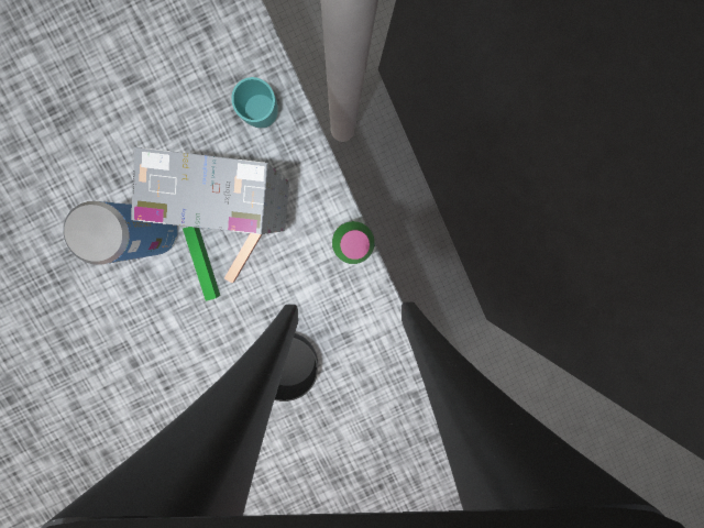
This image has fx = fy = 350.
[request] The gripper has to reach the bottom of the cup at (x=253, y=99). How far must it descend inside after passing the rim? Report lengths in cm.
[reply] 4
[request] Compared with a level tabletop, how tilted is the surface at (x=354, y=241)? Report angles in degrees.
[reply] 0
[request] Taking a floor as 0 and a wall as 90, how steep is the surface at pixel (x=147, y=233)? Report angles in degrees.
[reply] 90
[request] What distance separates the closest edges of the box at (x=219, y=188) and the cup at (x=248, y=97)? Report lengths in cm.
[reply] 6
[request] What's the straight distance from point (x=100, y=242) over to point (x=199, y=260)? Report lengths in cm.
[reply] 12
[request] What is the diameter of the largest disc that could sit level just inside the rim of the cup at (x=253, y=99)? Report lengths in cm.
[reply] 5
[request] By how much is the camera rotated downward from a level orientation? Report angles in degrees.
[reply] 83
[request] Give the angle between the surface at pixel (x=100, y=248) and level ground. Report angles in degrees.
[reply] 0
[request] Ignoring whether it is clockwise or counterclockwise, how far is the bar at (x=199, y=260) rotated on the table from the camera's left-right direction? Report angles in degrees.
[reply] 75
